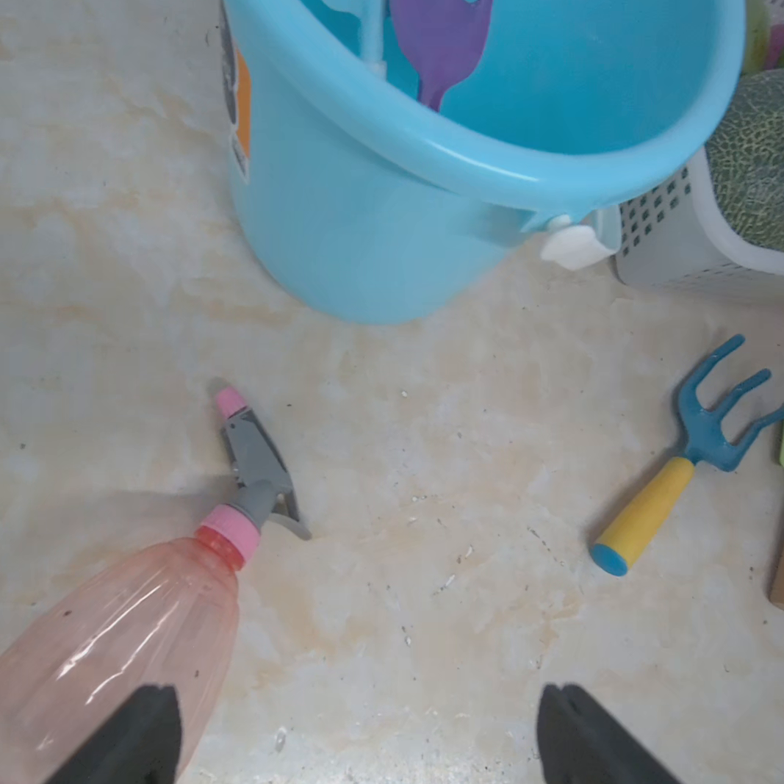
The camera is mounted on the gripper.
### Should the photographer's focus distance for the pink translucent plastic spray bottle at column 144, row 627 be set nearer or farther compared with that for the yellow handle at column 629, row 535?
nearer

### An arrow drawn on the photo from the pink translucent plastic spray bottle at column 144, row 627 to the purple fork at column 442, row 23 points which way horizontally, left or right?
right

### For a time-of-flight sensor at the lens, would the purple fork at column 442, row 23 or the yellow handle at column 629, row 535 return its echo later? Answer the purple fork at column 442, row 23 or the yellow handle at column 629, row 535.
the yellow handle

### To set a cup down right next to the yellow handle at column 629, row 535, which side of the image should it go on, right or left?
right

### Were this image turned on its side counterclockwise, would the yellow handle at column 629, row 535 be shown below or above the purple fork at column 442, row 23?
above

